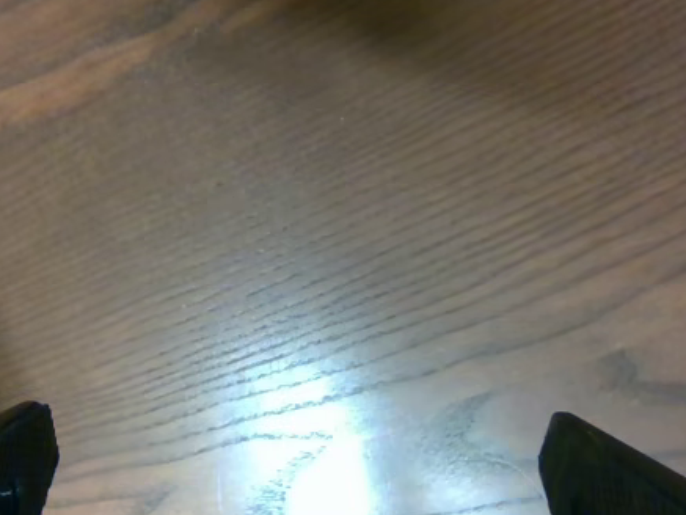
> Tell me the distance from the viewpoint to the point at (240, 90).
20.4 cm
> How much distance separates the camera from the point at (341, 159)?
20.9 cm
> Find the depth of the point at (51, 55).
20.2 cm
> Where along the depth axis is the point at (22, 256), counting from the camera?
22.0 cm
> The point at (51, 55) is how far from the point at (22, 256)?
9.0 cm
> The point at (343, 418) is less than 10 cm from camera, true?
no
